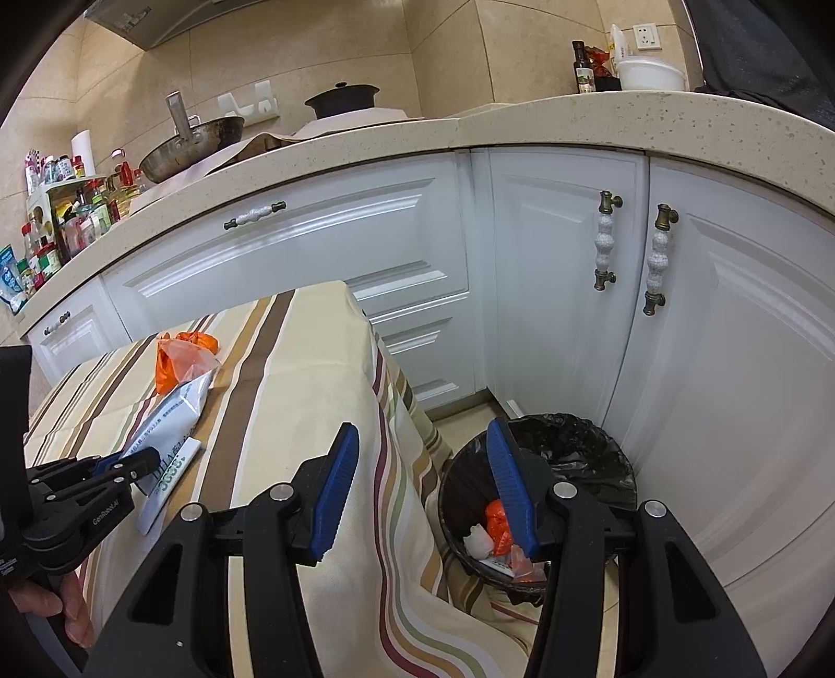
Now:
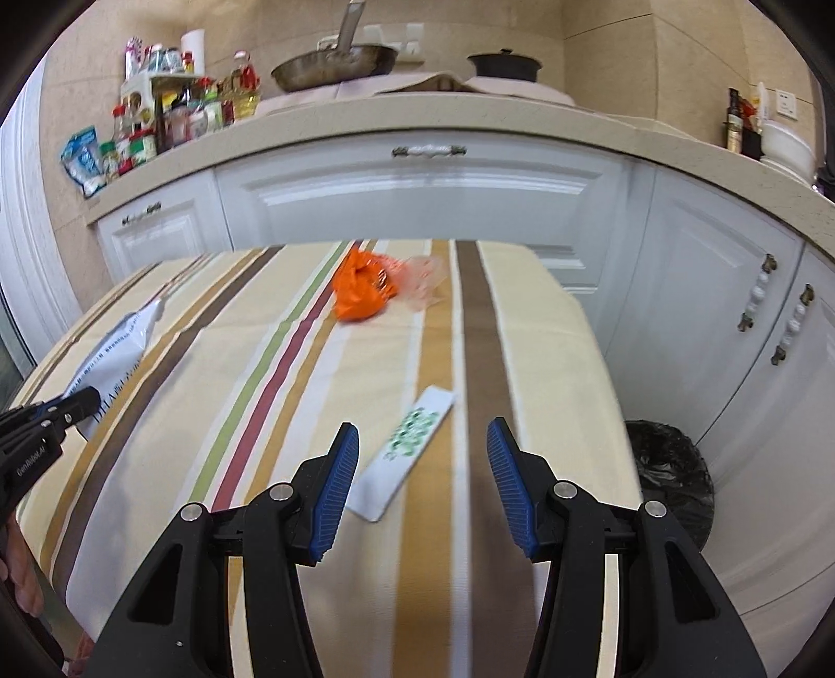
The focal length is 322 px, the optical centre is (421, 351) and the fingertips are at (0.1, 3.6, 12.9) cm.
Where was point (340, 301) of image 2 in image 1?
[157, 381]
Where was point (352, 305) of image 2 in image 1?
[163, 382]
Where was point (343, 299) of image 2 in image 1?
[157, 378]
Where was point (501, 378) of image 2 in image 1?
[245, 422]
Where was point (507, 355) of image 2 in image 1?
[255, 401]
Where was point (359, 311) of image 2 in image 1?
[169, 385]
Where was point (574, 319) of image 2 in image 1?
[345, 346]
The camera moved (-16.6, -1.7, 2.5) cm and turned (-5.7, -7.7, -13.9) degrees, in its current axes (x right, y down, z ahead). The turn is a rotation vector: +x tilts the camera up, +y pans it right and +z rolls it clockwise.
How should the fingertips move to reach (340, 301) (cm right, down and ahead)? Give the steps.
In image 1: (157, 381)
Lens distortion: too large to triangulate
Depth by eye ≈ 25.6 cm
Right of the camera ≈ -6.7 cm
Down from the camera ≈ -4.1 cm
Offset = (right, down, depth) - fingertips = (-6.7, -4.1, 25.6) - (0.1, 3.6, 12.9) = (-6.8, -7.7, 12.7) cm
Would closing now pinch that exact spot? no
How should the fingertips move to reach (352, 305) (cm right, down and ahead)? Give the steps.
In image 1: (163, 382)
Lens distortion: too large to triangulate
Depth by eye ≈ 25.3 cm
Right of the camera ≈ -5.6 cm
Down from the camera ≈ -3.7 cm
Offset = (right, down, depth) - fingertips = (-5.6, -3.7, 25.3) - (0.1, 3.6, 12.9) = (-5.7, -7.3, 12.4) cm
Would closing now pinch that exact spot? no
